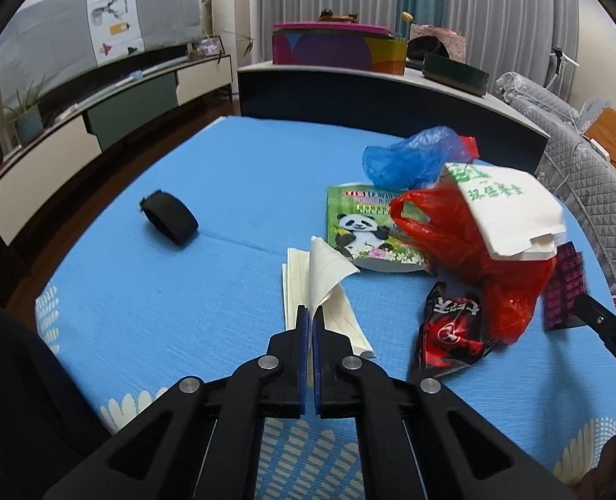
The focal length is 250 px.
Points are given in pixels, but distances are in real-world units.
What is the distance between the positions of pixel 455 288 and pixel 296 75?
39.5 centimetres

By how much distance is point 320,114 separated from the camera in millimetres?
391

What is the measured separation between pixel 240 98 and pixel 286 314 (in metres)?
0.432

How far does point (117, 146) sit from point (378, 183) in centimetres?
146.7

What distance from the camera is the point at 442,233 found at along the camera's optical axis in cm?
16.7

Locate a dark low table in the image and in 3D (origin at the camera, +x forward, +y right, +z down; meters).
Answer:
(352, 93), at (0.349, 0.071, -0.253)

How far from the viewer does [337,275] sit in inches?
5.01

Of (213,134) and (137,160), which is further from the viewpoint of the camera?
(137,160)

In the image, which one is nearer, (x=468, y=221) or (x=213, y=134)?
(x=468, y=221)

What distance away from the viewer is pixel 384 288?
175 millimetres

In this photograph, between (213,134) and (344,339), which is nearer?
(344,339)

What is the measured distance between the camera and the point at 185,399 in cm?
5.7

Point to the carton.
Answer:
[565,286]

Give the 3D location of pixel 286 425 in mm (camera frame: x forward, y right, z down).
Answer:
(112, -12, 94)

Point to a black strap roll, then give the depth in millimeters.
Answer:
(169,222), 183 millimeters

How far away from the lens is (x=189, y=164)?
291mm

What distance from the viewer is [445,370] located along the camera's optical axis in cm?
12.3

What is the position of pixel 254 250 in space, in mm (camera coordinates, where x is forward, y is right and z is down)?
(199, -43, 0)

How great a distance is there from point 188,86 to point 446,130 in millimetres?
1518

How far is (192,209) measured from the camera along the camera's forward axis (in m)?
0.231

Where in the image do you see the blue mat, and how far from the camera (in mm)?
(212, 294), 169 mm
